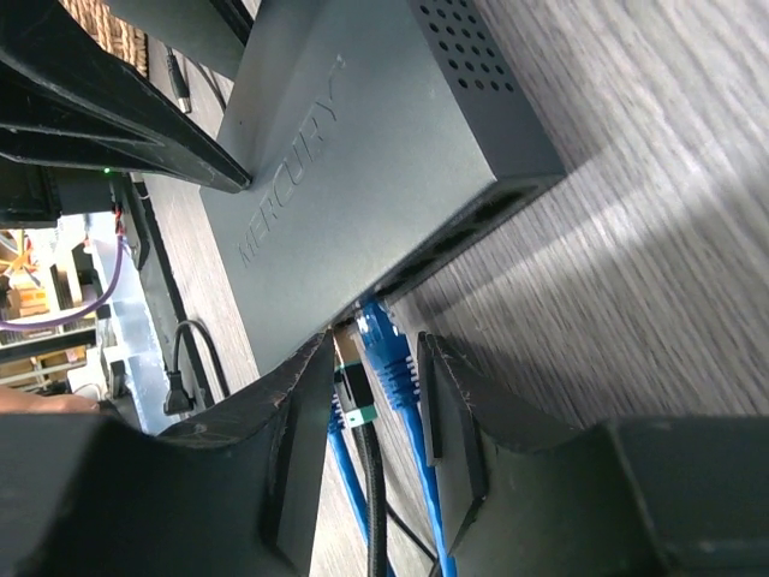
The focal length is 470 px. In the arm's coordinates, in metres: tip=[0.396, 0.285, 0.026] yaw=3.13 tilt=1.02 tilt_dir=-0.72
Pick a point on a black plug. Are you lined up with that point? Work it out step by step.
Black plug: at (180, 87)
Going straight down, the gripper lands at: (377, 344)
Gap right in the image ≈ -0.219 m
Gap up in the image ≈ 0.096 m
Image right, in the arm's axes = (cos(yaw), sin(yaw)) = (cos(3.13), sin(3.13)) = (-1.000, 0.012)
Image up, in the arm's axes = (-sin(yaw), cos(yaw)) = (-0.012, -1.000)
Move = gap right · image right + gap up · image up = -0.219 · (-1.000, 0.012) + 0.096 · (-0.012, -1.000) = (0.218, -0.099) m
Goal = tip + move = (0.396, 0.285) + (0.218, -0.099) = (0.614, 0.186) m
Distance to move = √(0.218² + (-0.099)²) = 0.239 m
Lined up (within 0.02 m)? 0.239 ≥ 0.02, so no
